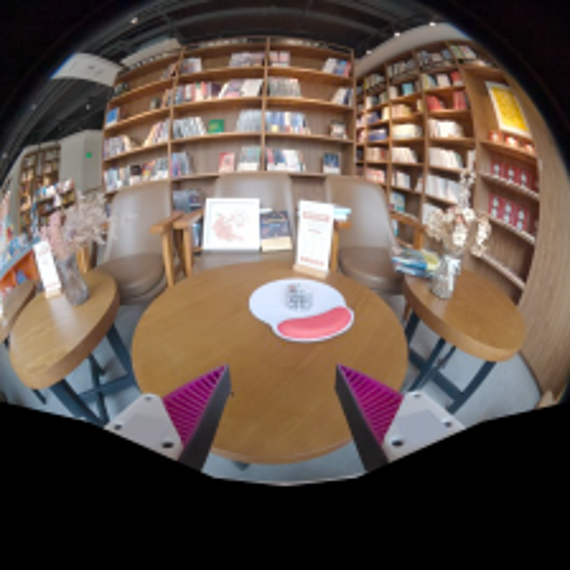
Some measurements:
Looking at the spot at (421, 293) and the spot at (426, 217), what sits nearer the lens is the spot at (421, 293).
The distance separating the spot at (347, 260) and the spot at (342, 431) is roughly 89.9 cm.
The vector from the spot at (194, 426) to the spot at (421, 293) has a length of 70.3 cm.
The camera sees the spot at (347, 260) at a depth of 106.5 cm.
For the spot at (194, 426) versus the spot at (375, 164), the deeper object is the spot at (375, 164).
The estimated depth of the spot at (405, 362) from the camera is 36.9 cm.
